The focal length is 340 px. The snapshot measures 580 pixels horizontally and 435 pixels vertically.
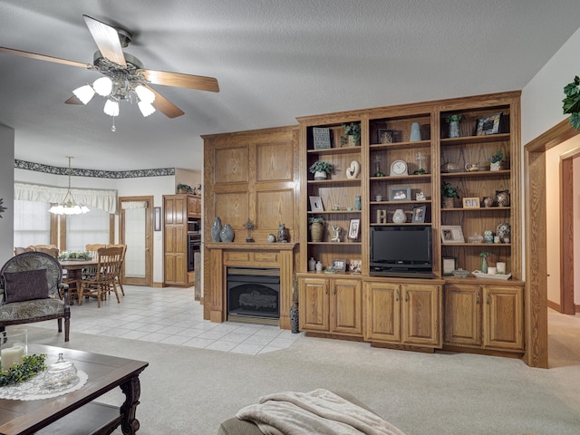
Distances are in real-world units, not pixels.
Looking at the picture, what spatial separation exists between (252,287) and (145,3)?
11.9 ft

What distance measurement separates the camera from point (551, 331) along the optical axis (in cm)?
432

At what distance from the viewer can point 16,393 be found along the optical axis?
1.82m

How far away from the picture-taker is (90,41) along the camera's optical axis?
2463 mm

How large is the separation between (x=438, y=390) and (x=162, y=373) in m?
2.41

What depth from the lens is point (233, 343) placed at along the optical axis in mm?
3908

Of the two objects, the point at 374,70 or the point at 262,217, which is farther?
the point at 262,217

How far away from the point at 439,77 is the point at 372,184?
1461 mm

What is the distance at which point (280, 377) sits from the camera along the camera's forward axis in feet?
9.84

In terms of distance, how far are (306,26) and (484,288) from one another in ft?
9.92

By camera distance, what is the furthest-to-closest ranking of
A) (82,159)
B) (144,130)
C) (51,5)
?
1. (82,159)
2. (144,130)
3. (51,5)

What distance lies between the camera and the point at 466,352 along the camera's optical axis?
142 inches

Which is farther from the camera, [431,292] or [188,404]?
[431,292]

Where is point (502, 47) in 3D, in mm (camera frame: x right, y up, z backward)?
(1645, 1316, -2604)

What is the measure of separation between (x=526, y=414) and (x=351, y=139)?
3.12m

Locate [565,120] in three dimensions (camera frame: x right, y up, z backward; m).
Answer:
(2.06, 0.73, -2.52)

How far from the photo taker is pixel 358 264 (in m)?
4.25

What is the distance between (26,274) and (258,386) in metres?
3.29

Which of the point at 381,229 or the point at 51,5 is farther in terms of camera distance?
the point at 381,229

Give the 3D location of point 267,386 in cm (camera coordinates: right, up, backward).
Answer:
(-19, -142, -282)

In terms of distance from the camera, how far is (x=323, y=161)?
4.41 meters

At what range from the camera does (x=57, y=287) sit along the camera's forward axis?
4.44 meters

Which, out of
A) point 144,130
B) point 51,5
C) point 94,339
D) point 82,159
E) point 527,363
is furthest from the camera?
point 82,159
